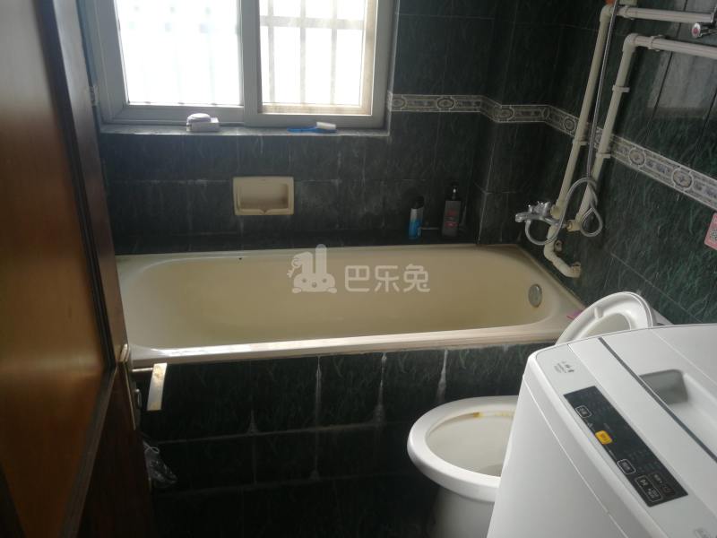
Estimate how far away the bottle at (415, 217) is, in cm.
235.3
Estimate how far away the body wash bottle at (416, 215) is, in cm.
235.3
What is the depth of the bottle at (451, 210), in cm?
238.7
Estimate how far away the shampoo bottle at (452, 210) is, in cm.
238.7
